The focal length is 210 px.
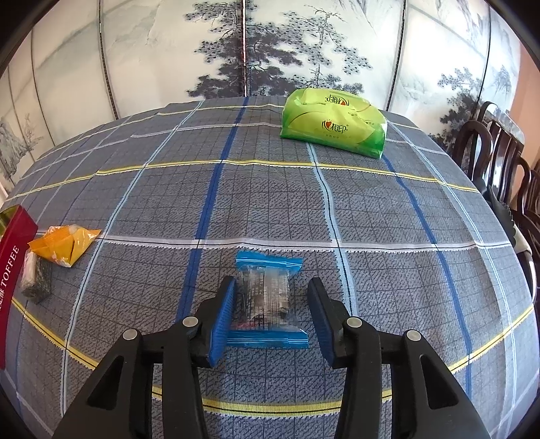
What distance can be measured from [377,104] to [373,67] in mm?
140

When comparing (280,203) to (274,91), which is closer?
(280,203)

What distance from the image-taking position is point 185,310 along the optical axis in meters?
0.115

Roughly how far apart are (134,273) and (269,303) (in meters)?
0.103

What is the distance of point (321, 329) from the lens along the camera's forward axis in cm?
8.1

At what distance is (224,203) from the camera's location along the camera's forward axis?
0.176m

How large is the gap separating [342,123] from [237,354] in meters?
0.248

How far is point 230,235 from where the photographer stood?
153 millimetres

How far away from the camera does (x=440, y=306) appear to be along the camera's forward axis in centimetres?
11.1

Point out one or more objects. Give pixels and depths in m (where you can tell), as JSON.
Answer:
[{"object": "orange packet", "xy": [64, 248]}, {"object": "dark grey packet", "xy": [37, 280]}, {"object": "green tissue pack", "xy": [332, 123], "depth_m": 0.215}]

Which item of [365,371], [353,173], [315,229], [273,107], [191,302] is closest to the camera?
[365,371]

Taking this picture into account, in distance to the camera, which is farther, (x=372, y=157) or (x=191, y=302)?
(x=372, y=157)

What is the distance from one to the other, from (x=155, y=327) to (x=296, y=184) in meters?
0.167

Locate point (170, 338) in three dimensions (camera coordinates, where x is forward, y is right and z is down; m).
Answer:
(0.063, -0.037, 0.041)

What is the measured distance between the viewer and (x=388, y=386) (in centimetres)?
8.2

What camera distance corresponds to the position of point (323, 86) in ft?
1.661

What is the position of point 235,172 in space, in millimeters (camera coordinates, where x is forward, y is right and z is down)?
(204, -36, -57)

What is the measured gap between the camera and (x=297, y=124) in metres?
0.229
